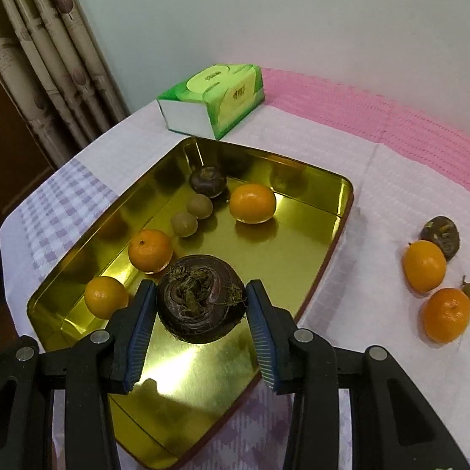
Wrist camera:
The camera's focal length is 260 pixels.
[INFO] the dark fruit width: 38 mm.
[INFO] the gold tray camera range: 201 mm.
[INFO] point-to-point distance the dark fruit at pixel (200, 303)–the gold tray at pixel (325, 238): 143 mm.
